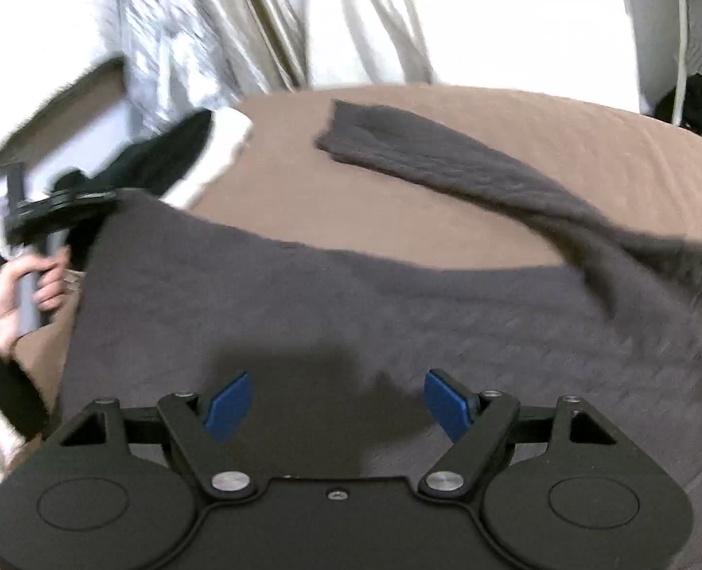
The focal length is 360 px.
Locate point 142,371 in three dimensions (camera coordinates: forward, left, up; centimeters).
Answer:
(29.9, 20.2, -8.4)

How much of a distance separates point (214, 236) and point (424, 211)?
0.730 ft

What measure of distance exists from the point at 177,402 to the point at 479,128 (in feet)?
1.561

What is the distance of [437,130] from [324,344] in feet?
1.018

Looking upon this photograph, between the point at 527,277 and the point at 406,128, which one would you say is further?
the point at 406,128

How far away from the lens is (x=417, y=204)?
0.367 metres

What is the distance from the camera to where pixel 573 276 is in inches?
10.15

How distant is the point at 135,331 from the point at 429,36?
70.5 cm

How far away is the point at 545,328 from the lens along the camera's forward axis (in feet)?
0.777

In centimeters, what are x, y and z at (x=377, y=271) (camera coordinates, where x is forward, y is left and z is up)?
(29.9, -2.2, 1.1)

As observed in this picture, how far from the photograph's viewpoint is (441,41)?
57.0cm

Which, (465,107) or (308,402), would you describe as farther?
(465,107)

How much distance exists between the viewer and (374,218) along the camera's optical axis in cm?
36.7

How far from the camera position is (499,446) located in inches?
2.77

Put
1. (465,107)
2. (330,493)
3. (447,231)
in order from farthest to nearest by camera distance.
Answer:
(465,107), (447,231), (330,493)

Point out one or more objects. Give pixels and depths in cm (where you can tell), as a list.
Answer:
- brown quilted bed cover [585,142]: 36.2 cm
- dark grey cable-knit sweater [342,308]

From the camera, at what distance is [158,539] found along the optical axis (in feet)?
0.120

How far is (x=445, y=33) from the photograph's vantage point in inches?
21.89
